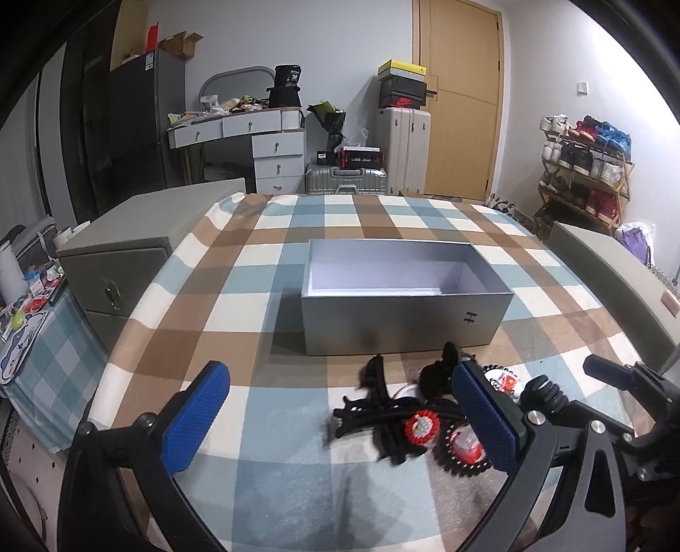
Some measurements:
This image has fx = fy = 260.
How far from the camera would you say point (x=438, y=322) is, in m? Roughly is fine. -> Approximately 0.20 m
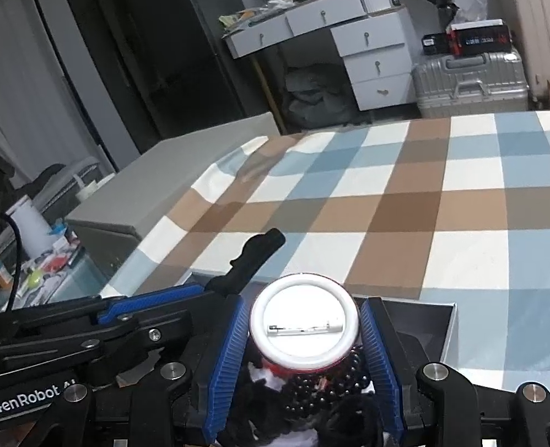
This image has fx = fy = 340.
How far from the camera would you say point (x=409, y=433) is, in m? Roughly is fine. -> Approximately 0.06 m
